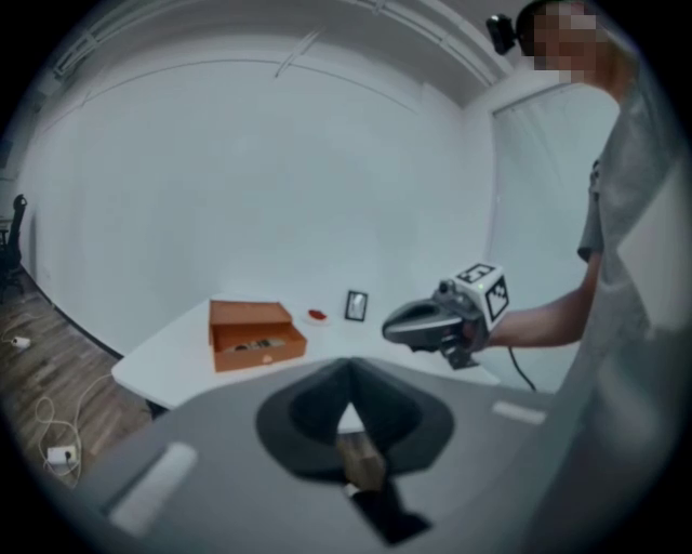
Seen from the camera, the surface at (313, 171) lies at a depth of 69.6cm.
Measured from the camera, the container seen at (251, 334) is 43.2cm away.
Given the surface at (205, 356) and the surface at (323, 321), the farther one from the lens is the surface at (323, 321).
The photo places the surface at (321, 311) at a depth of 83.2cm.
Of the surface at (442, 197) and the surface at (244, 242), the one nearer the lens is the surface at (244, 242).
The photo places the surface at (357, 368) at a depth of 9.5cm.
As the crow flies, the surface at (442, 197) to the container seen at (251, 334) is 117.5cm.
